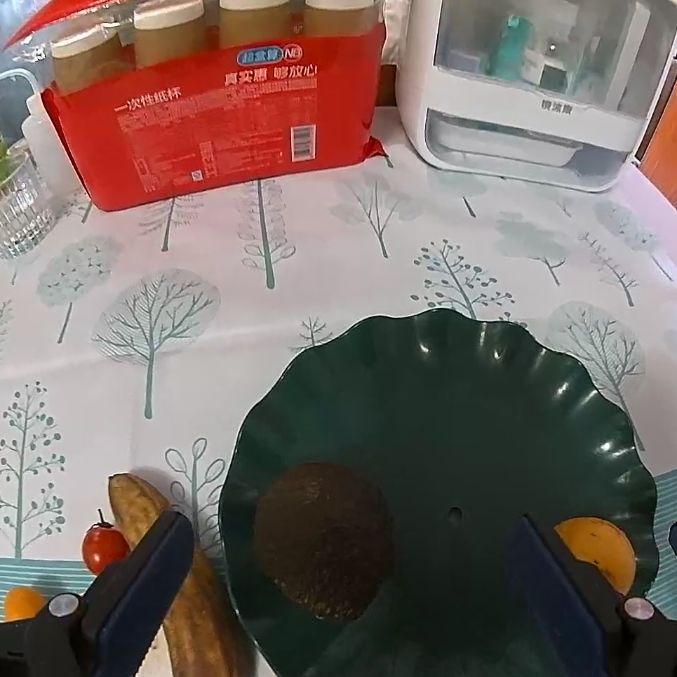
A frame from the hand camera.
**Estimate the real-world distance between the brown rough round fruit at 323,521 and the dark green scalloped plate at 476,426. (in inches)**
roughly 4.6in

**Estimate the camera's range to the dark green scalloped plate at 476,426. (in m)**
I'd estimate 0.242m.

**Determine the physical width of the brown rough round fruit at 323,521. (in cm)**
6.3cm or so.

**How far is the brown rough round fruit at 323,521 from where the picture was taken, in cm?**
The brown rough round fruit at 323,521 sits about 16.8cm away.

